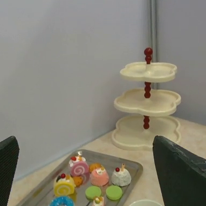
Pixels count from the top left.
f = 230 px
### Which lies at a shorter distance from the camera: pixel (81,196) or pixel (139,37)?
Pixel (81,196)

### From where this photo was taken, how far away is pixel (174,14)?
93.3 cm

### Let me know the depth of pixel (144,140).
85.8 cm

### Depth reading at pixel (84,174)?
71.6 cm

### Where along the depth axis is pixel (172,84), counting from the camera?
104.7 cm

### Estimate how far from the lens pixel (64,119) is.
84.2 cm

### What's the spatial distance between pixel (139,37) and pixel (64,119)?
48.1 cm

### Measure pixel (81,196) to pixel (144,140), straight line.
33.1 cm

